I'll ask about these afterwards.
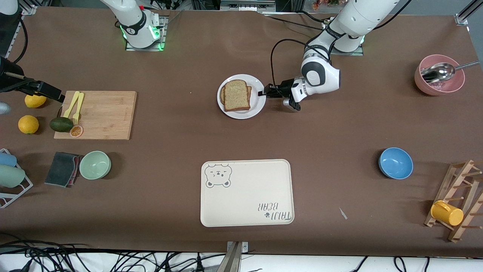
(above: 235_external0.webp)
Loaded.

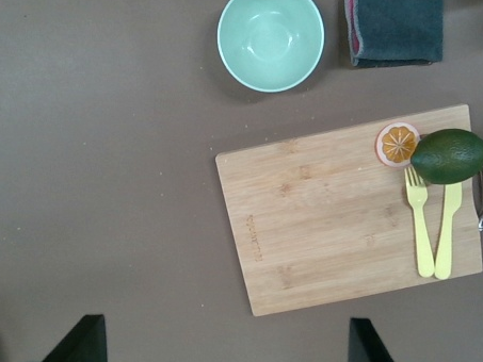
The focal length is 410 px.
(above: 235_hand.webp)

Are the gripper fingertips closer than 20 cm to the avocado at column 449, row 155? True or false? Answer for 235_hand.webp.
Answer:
False
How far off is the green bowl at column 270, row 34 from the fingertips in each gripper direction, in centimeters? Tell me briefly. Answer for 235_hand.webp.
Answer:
2.8 cm to the right, 19.3 cm up and 36.1 cm forward to get there.
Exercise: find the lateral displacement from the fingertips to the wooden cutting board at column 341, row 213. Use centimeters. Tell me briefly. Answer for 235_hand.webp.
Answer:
Just about 12.6 cm to the right.
